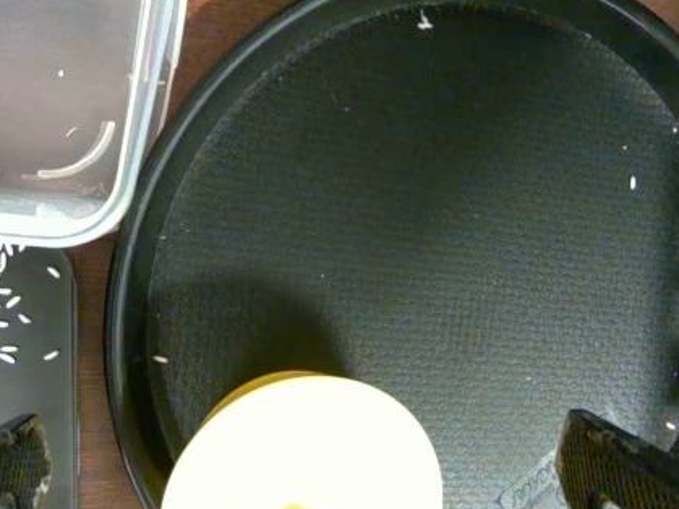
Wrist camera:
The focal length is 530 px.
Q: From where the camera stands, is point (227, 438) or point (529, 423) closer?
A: Point (227, 438)
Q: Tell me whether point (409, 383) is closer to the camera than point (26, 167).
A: No
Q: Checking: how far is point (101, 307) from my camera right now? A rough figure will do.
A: About 23 cm
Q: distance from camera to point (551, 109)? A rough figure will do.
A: About 29 cm
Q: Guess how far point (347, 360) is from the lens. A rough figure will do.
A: About 27 cm
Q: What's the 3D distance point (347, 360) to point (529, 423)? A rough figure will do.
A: About 11 cm
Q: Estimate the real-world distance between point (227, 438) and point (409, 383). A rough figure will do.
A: About 11 cm
